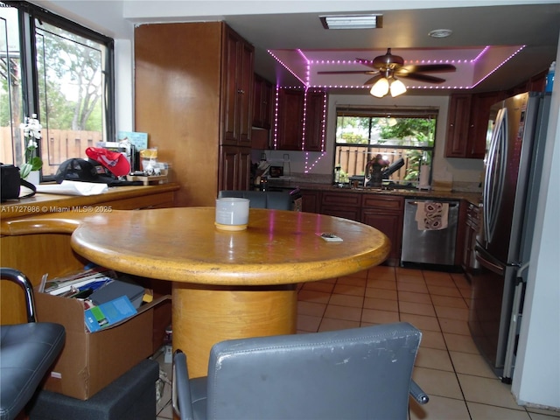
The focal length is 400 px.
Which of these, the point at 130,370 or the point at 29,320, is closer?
the point at 29,320

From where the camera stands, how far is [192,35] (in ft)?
9.32

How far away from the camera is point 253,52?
133 inches

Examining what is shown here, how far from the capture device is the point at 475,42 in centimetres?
298

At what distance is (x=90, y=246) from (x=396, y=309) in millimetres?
2732

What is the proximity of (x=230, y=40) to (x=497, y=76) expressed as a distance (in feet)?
8.99

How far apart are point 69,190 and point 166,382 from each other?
111 centimetres

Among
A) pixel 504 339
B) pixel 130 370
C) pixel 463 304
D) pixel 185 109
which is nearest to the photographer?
pixel 130 370

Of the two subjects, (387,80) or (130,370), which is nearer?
(130,370)

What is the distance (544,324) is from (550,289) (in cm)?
18

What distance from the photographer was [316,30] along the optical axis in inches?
113

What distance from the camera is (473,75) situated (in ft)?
14.6

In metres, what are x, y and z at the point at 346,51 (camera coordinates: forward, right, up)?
(4.30, 0.70, 1.69)

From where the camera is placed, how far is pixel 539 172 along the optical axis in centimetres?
216

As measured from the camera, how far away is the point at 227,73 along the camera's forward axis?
9.56ft

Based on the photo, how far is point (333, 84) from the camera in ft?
16.1

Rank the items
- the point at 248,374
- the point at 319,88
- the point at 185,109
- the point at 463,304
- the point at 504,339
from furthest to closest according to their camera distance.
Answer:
the point at 319,88 → the point at 463,304 → the point at 185,109 → the point at 504,339 → the point at 248,374

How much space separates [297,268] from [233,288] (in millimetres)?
356

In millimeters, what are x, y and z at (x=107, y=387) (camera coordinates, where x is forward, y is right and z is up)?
(1689, -725, -743)

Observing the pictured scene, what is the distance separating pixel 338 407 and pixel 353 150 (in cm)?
496

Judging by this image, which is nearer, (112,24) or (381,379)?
(381,379)

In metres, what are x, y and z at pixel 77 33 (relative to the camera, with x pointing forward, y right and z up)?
(2.61, -1.31, 1.14)

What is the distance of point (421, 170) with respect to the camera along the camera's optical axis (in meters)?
5.25
